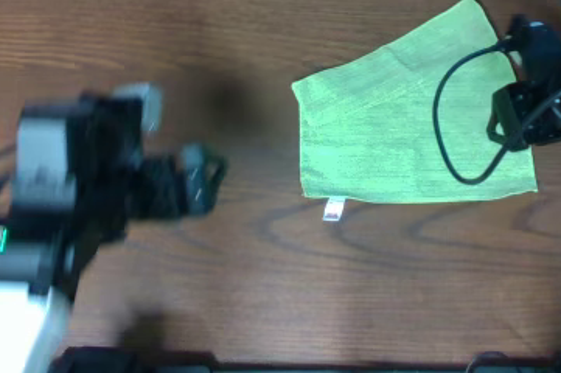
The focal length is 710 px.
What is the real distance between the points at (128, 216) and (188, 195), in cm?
6.1
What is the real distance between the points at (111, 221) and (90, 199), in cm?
2.8
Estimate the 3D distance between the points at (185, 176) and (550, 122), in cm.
35.8
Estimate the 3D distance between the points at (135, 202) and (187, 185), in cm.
5.1
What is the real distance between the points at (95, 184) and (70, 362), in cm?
20.2
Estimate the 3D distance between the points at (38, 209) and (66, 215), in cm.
2.2
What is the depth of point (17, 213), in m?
0.546
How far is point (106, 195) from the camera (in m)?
0.606
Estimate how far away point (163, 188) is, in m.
0.647
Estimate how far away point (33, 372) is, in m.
0.473
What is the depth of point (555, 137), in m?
0.711
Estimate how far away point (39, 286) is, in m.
0.485
